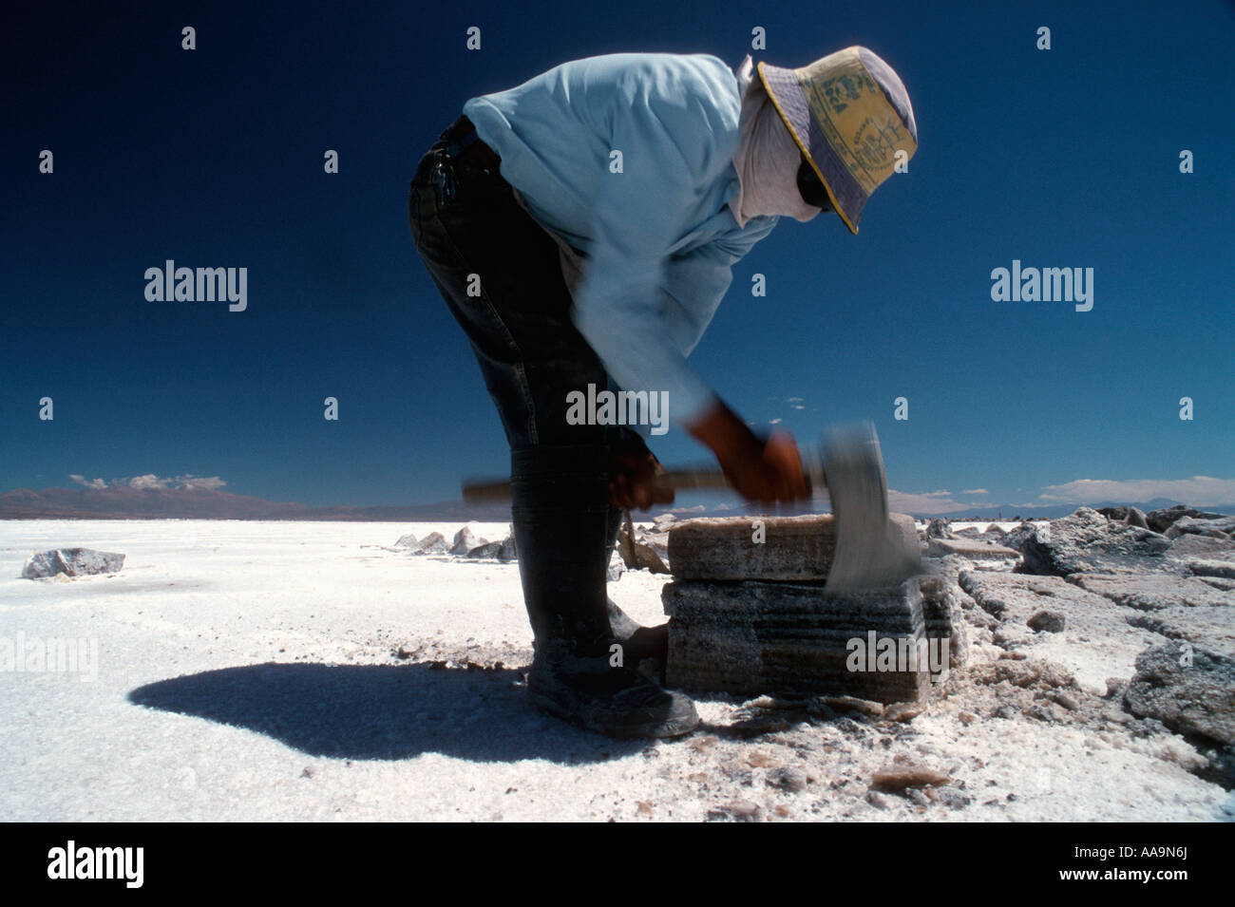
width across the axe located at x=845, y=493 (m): 0.251
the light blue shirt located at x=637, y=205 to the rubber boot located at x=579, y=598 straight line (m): 0.649
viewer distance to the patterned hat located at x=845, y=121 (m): 1.075
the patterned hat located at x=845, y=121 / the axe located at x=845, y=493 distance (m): 0.535
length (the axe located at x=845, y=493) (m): 0.696
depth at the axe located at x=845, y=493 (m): 1.143
